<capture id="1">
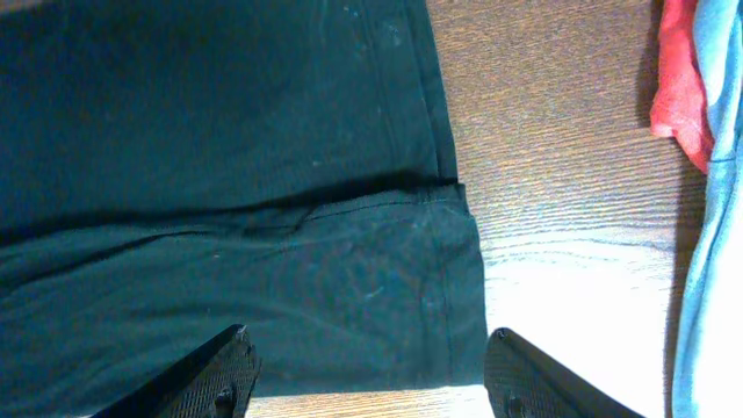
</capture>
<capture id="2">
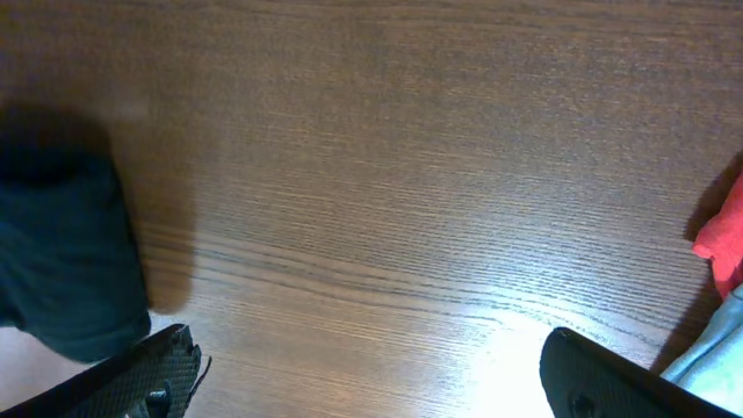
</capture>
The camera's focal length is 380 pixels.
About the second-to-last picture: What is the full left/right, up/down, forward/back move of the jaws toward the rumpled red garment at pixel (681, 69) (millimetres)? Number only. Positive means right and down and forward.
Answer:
(154, -56, 125)
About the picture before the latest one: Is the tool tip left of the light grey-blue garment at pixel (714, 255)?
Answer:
yes
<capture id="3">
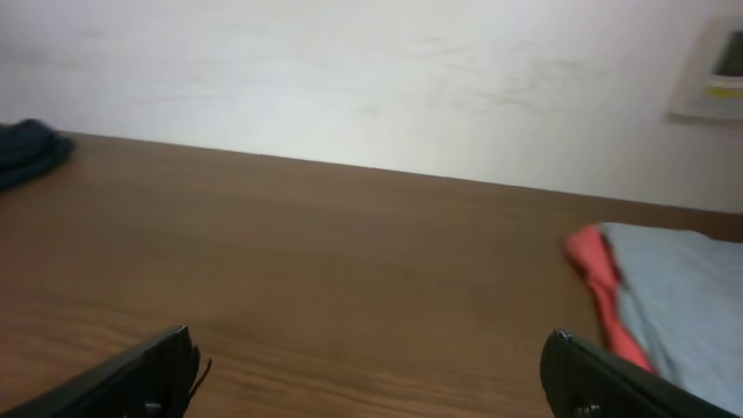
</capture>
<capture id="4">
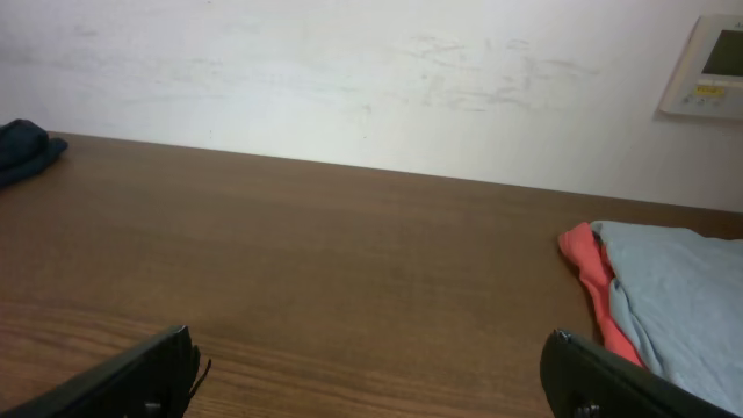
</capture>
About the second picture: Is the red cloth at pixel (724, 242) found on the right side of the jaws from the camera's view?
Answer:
yes
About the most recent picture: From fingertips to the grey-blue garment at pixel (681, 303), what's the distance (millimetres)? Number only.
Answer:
384
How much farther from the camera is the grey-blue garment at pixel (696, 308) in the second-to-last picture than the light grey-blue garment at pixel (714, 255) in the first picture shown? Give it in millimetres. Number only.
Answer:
142
